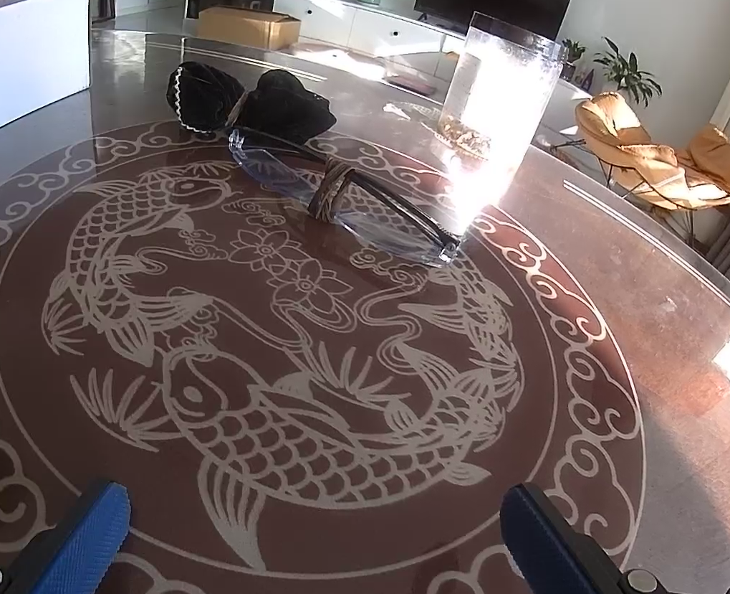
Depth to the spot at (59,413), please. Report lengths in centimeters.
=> Roughly 9.5 centimetres
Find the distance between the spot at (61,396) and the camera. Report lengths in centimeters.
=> Roughly 9.9 centimetres
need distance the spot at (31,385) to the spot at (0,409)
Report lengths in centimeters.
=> Roughly 1.2 centimetres
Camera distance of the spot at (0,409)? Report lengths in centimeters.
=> Roughly 8.9 centimetres
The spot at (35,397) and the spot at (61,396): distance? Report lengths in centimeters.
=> Roughly 0.9 centimetres
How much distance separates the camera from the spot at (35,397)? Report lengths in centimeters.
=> Roughly 9.6 centimetres
